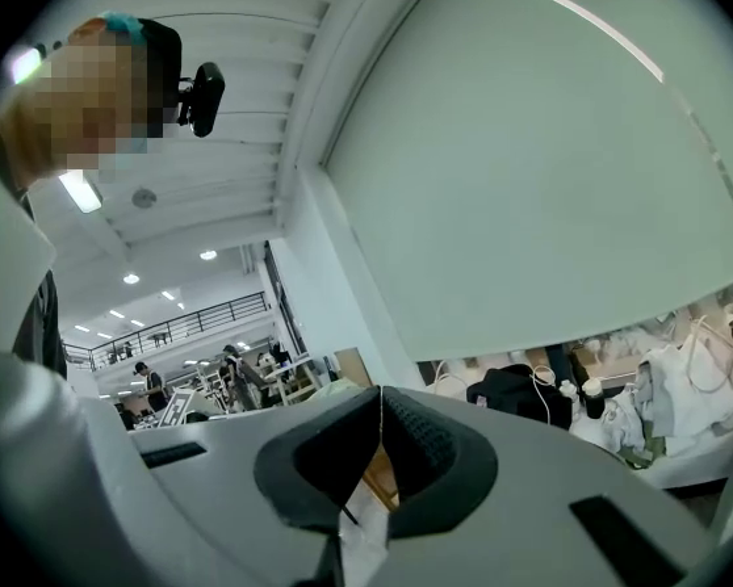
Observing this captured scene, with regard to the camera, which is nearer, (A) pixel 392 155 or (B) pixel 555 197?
(B) pixel 555 197

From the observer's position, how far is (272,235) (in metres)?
2.318

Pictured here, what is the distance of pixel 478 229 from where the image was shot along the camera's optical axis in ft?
2.332

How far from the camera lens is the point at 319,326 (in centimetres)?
217.9

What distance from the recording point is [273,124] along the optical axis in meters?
1.280

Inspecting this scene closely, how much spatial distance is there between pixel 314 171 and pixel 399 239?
108.5 cm

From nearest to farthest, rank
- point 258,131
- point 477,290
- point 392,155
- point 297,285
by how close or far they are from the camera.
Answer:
point 477,290
point 392,155
point 258,131
point 297,285

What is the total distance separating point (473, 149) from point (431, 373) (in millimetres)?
1379

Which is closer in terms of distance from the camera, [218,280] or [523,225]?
[523,225]

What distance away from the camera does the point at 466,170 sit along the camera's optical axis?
667mm

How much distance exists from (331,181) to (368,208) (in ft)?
1.877

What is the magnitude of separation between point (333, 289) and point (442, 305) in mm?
903

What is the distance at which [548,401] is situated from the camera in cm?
43.9

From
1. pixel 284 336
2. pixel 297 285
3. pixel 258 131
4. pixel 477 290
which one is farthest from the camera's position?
pixel 284 336

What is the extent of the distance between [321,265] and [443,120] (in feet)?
4.370

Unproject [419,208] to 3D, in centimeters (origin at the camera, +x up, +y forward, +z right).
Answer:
(43.0, 92.3, 26.2)

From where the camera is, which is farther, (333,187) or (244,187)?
(244,187)

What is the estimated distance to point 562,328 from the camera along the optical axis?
51.7cm

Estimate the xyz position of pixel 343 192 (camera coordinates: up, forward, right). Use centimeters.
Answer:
(78.8, 145.0, -18.8)

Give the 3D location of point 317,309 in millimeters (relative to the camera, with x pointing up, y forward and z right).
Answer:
(-167, 2079, -523)

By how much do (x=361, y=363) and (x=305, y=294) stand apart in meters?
1.166

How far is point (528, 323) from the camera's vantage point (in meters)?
0.627

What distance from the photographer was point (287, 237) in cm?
233.5
